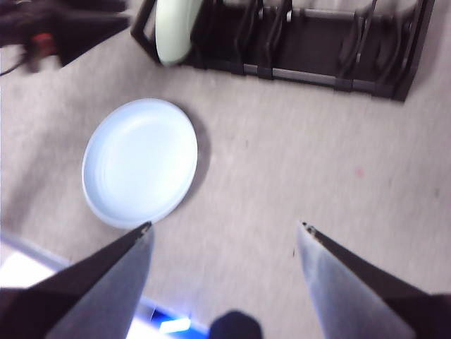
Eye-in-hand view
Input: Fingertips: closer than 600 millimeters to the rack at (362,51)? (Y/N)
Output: Y.
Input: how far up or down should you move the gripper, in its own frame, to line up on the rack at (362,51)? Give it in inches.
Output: Up 2.5 inches.
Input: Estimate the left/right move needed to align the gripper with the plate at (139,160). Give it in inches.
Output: Left 5.8 inches.
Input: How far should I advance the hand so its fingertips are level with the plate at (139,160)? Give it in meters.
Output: 0.369 meters.
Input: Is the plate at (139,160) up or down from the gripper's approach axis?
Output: Down.
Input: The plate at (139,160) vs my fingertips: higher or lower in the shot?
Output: Higher.
